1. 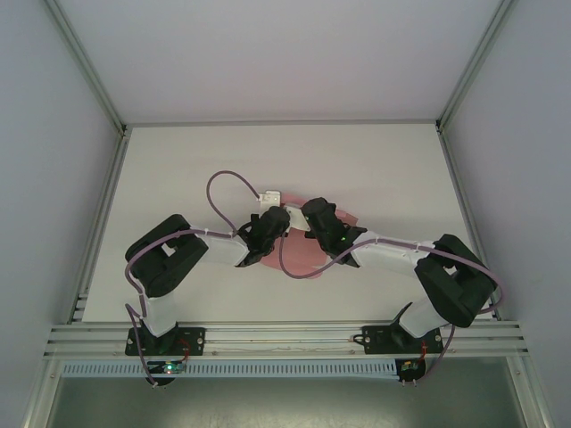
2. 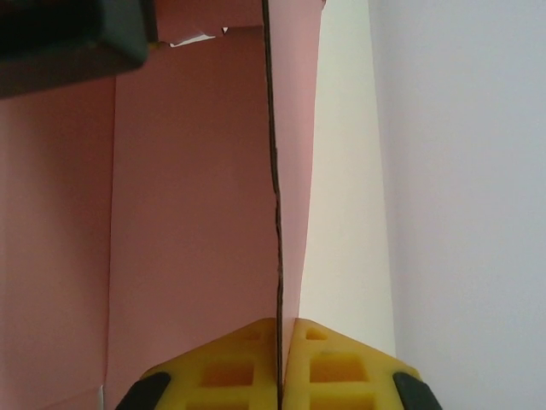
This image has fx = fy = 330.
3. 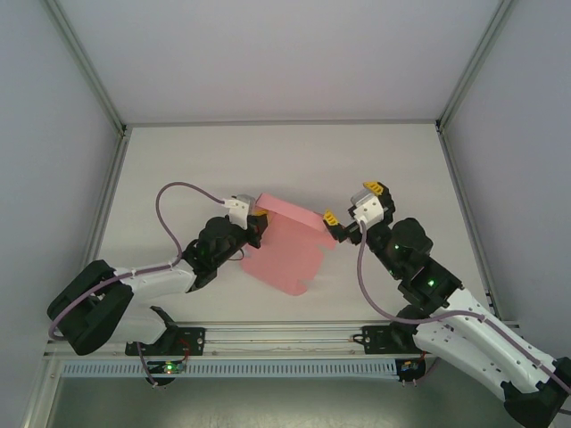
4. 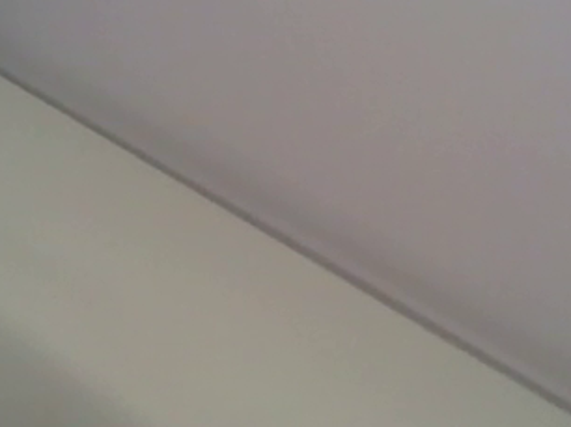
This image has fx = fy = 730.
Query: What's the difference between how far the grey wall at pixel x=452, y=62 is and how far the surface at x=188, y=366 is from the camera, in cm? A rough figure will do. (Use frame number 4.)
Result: 8 centimeters
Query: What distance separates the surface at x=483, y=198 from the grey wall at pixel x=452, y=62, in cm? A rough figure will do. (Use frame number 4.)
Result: 12 centimeters
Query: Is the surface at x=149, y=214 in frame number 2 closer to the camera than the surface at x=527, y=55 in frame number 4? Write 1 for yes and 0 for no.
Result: 1
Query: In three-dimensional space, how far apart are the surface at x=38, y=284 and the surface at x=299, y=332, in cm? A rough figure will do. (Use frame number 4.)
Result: 21 centimeters
